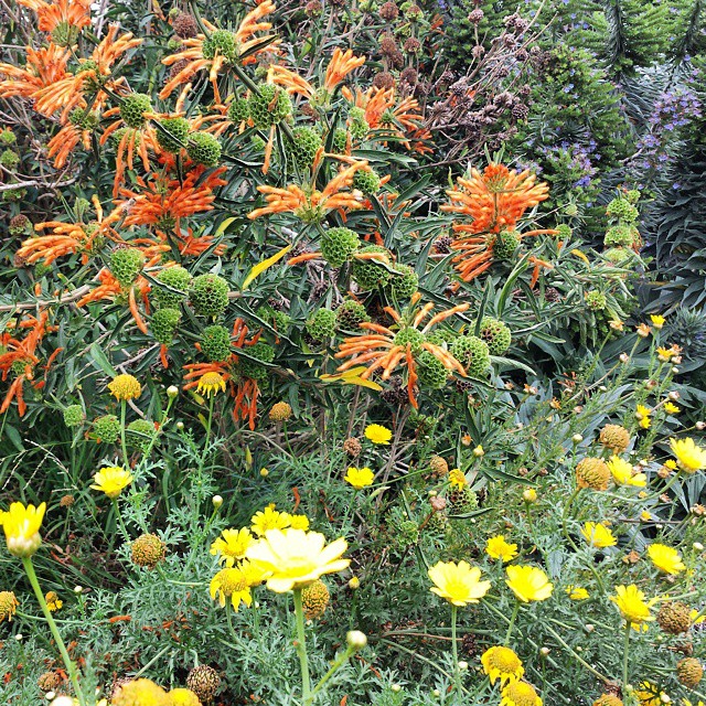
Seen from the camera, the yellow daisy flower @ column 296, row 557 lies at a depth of 61.8 cm.
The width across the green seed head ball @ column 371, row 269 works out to 4.0 cm.
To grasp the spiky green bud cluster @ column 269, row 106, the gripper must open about 4.0 cm.
